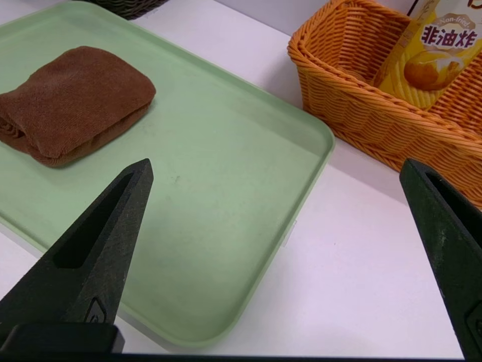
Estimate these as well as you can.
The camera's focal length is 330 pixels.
[request] What is the real-world size of the towel at its longest (centimeters)? No need to be exact.
[reply] Approximately 13 centimeters
[request] Next: the tray or the towel, which is closer to the camera?
[reply] The towel
[request] How wide is the towel where the fingers would close on it (centimeters)? No need to be exact.
[reply] Approximately 8 centimeters
